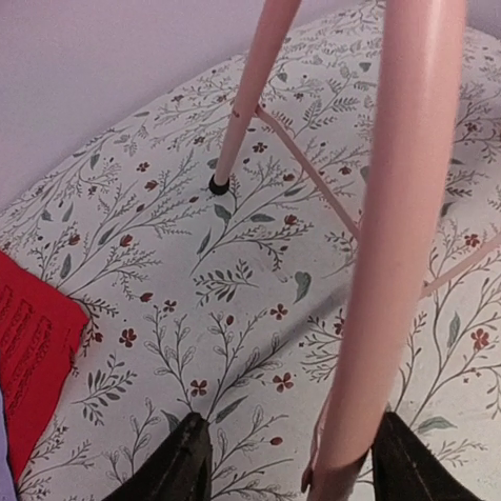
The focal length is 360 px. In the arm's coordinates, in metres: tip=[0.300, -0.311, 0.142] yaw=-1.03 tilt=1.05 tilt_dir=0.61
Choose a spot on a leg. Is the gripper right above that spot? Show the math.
Leg: at (421, 68)
Going straight down, the gripper lands at: (318, 449)
Gap right in the picture: about 0.029 m
Gap up in the picture: about 0.037 m
Picture right, in the arm's axes = (cos(yaw), sin(yaw)) = (cos(-1.03), sin(-1.03)) = (0.515, -0.857)
Picture up, in the arm's axes = (-sin(yaw), cos(yaw)) = (0.857, 0.515)
Move = gap right * picture right + gap up * picture up = 0.029 * (0.515, -0.857) + 0.037 * (0.857, 0.515) = (0.047, -0.006) m
New position = tip + move = (0.300, -0.311) + (0.047, -0.006) = (0.347, -0.317) m
Distance to move = sqrt(0.047^2 + (-0.006)^2) = 0.047 m
Lined up (within 0.02 m)? 0.047 >= 0.02, so no
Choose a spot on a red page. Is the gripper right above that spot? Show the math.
Red page: at (9, 313)
Going straight down, the gripper lands at: (318, 449)
Gap right in the picture: about -0.323 m
Gap up in the picture: about 0.102 m
Picture right, in the arm's axes = (cos(yaw), sin(yaw)) = (cos(-1.03), sin(-1.03)) = (0.515, -0.857)
Picture up, in the arm's axes = (-sin(yaw), cos(yaw)) = (0.857, 0.515)
Move = gap right * picture right + gap up * picture up = -0.323 * (0.515, -0.857) + 0.102 * (0.857, 0.515) = (-0.079, 0.329) m
New position = tip + move = (0.300, -0.311) + (-0.079, 0.329) = (0.221, 0.018) m
Distance to move = sqrt((-0.079)^2 + 0.329^2) = 0.338 m
Lined up (within 0.02 m)? 0.338 >= 0.02, so no
